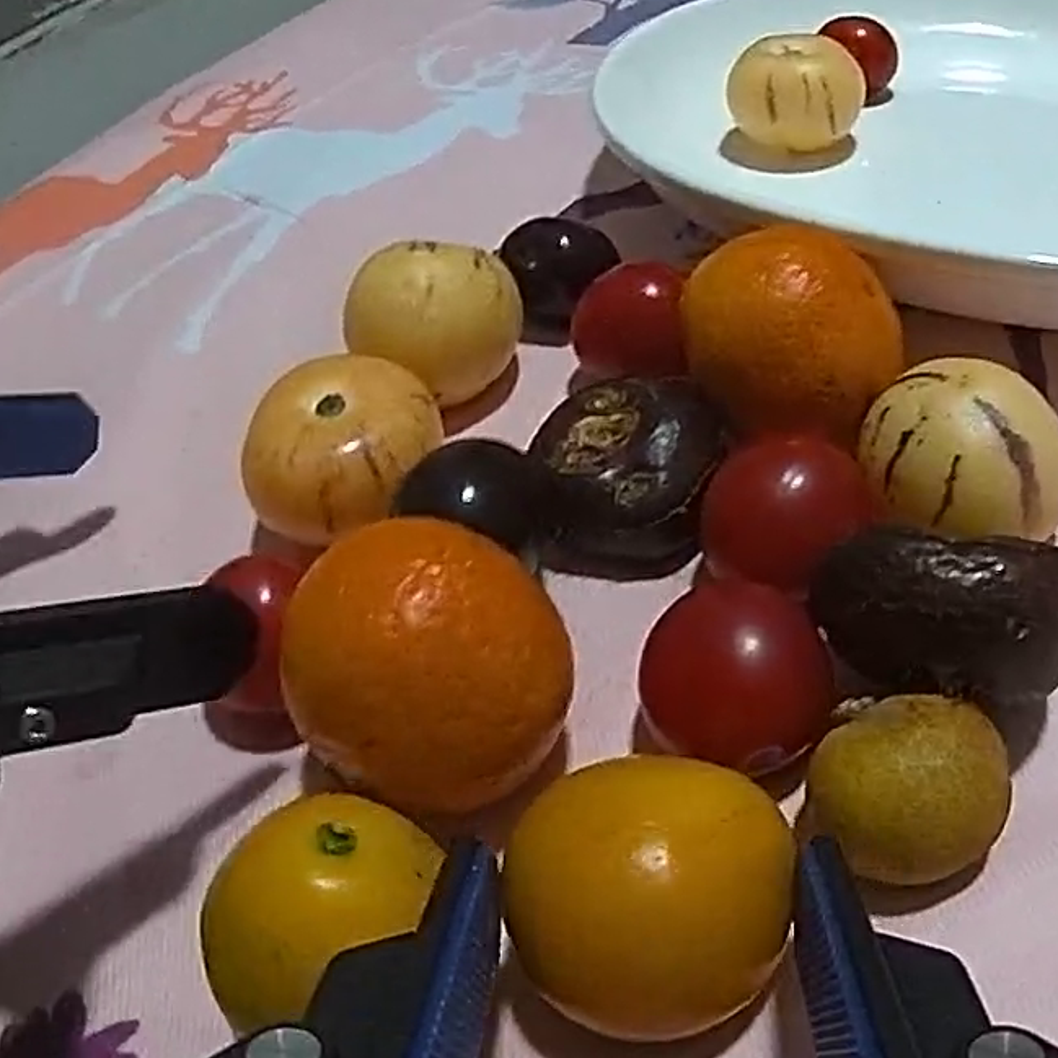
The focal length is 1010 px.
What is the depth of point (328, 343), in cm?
25.7
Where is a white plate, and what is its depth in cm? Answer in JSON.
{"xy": [982, 198], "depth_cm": 26.1}
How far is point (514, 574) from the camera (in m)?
0.139
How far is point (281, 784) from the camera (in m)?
0.164
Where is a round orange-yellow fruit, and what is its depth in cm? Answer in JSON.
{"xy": [656, 868], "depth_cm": 11.1}
